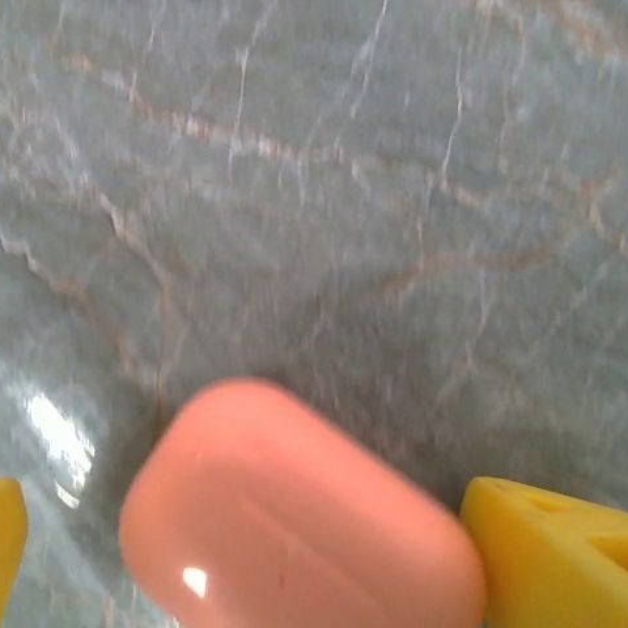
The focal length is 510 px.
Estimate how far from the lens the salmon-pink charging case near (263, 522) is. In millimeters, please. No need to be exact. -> approximately 81 mm
